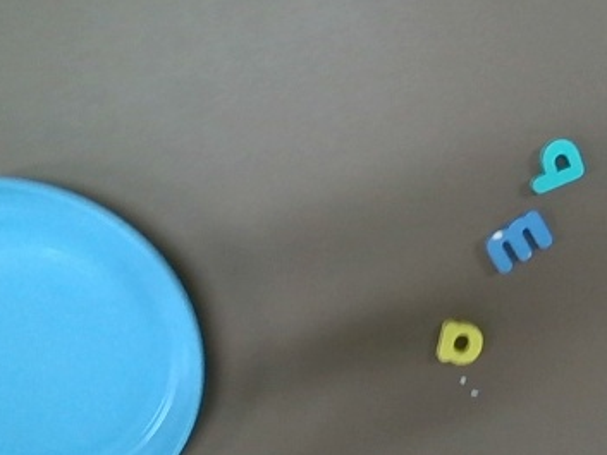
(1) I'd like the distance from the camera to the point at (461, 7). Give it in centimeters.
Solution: 36.1
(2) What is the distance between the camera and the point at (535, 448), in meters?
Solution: 0.399
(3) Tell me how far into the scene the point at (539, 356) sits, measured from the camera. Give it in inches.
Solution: 15.4
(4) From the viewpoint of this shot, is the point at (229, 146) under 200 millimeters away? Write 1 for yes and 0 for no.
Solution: 0
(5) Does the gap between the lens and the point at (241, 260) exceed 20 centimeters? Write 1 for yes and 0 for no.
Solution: 1
